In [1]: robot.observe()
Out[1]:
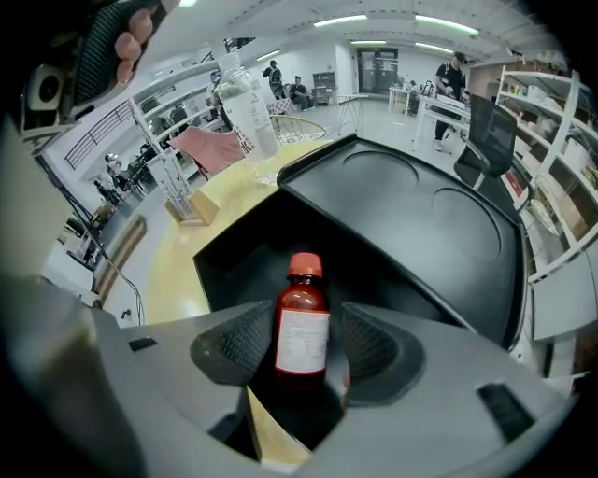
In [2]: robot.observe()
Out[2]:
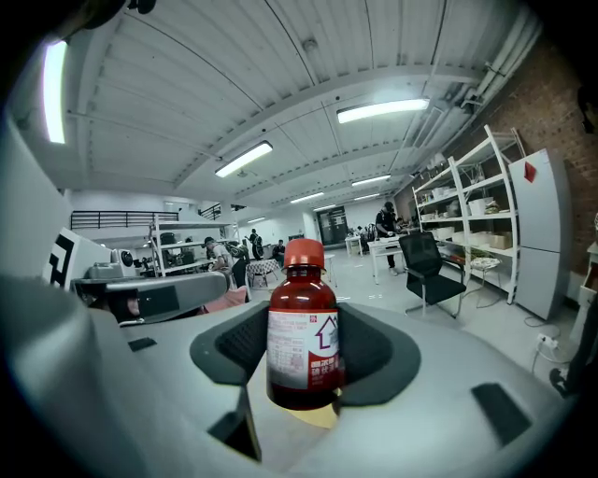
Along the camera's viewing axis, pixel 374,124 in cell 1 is 236 cm out.
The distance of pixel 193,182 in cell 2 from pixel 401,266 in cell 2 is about 547 cm.
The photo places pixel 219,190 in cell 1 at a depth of 30 cm.
